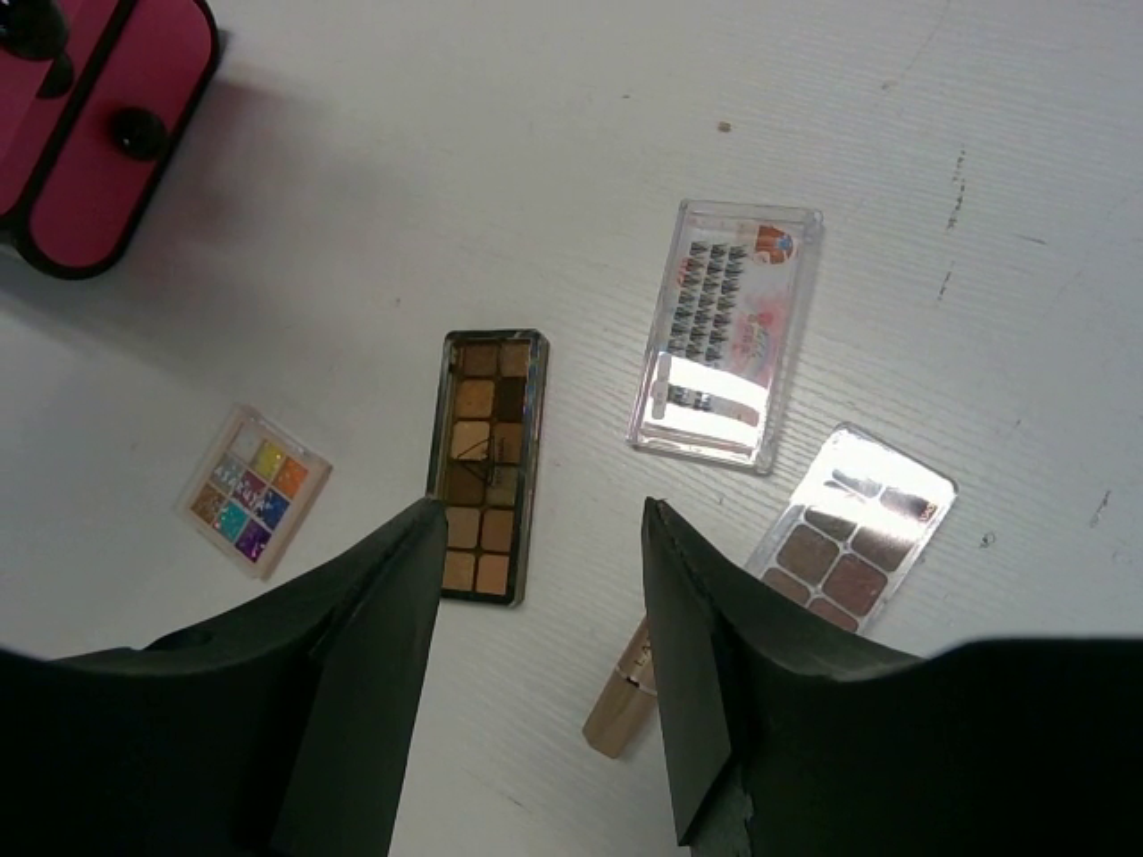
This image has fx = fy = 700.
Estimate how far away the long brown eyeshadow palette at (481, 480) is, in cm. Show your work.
Physical size: about 12.9 cm
Endpoints: (469, 599), (497, 331)
Size in the image = sqrt((497 - 469)^2 + (599 - 331)^2) = 269 px
Distance from the camera = focal length * physical size / size in the image = 700 * 12.9 / 269 = 33.6 cm
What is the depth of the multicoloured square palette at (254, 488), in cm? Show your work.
Physical size: about 7.0 cm
Endpoints: (220, 546), (286, 436)
Size in the image = sqrt((286 - 220)^2 + (546 - 436)^2) = 128 px
Distance from the camera = focal length * physical size / size in the image = 700 * 7.0 / 128 = 38.3 cm
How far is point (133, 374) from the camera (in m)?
0.425
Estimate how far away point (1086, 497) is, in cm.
26.1
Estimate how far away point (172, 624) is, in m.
0.379
